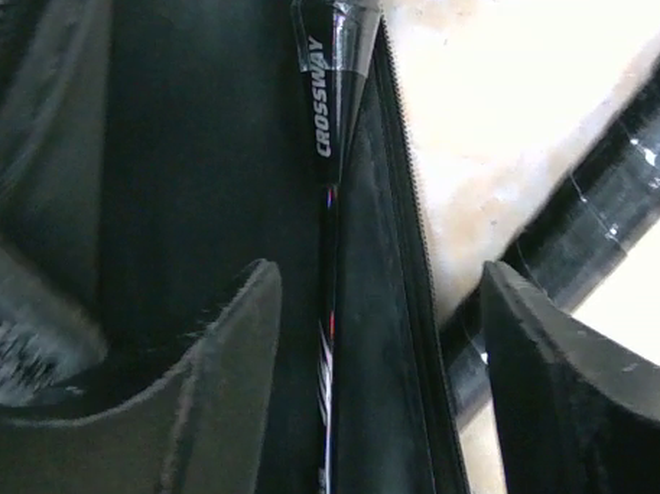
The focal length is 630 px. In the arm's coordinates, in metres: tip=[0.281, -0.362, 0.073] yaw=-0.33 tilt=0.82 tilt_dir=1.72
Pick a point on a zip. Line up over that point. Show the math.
Zip: at (406, 200)
Where the gripper would land: (455, 237)
Gap right in the picture ≈ -0.014 m
Gap up in the picture ≈ 0.011 m
Picture right, in the arm's axes = (cos(yaw), sin(yaw)) = (cos(-0.33), sin(-0.33)) = (0.946, -0.324)
Picture up, in the arm's axes = (-sin(yaw), cos(yaw)) = (0.324, 0.946)
Move = gap right × picture right + gap up × picture up = -0.014 × (0.946, -0.324) + 0.011 × (0.324, 0.946) = (-0.010, 0.015) m
Goal = tip + move = (0.281, -0.362) + (-0.010, 0.015) = (0.271, -0.347) m
Length of the move = √((-0.010)² + 0.015²) = 0.018 m
Lined up already (within 0.02 m)? 0.018 < 0.02, so yes
